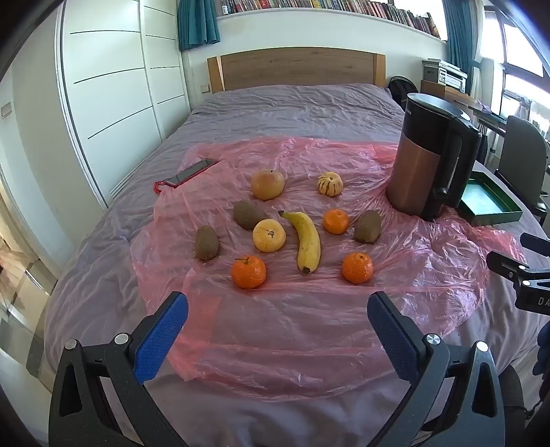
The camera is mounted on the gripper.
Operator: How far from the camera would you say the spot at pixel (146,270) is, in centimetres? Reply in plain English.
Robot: The range from the camera to the spot at pixel (146,270) is 28.0 centimeters.
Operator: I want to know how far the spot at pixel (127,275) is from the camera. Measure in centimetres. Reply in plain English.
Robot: The estimated depth of the spot at pixel (127,275) from the camera is 31.2 centimeters.
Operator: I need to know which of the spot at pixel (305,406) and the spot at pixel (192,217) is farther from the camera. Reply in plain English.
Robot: Between the spot at pixel (305,406) and the spot at pixel (192,217), the object deeper in the scene is the spot at pixel (192,217).
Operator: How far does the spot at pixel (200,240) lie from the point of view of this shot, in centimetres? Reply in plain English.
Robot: The photo places the spot at pixel (200,240) at a depth of 33.9 centimeters.
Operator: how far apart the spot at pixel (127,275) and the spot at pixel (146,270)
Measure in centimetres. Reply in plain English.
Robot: The real-world distance between the spot at pixel (127,275) and the spot at pixel (146,270) is approximately 8.0 centimeters.
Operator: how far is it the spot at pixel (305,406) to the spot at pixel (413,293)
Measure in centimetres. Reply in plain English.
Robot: A string stretched from the spot at pixel (305,406) to the spot at pixel (413,293) would measure 19.8 centimeters.
